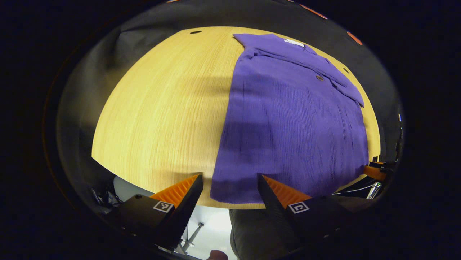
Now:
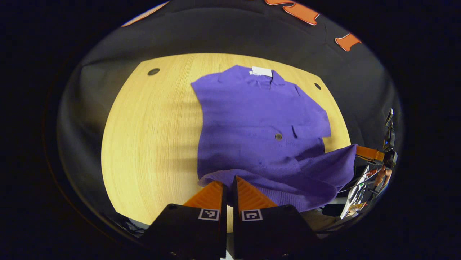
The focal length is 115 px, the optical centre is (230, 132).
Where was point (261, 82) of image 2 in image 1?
[295, 47]
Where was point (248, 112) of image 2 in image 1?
[287, 55]
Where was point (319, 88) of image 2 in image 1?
[348, 72]
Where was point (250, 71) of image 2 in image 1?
[285, 40]
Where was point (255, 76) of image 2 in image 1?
[289, 43]
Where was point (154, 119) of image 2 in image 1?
[194, 50]
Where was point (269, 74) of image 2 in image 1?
[302, 45]
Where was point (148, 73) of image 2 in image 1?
[190, 33]
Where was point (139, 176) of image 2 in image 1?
[153, 89]
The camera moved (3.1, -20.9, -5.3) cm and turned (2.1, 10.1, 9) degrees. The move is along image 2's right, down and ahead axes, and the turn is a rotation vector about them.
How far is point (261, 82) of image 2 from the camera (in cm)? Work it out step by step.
Match in image 1: (295, 47)
Lens distortion: too large to triangulate
Depth by eye ≈ 40.1 cm
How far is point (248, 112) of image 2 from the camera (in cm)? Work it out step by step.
Match in image 1: (287, 55)
Lens distortion: too large to triangulate
Depth by eye ≈ 33.1 cm
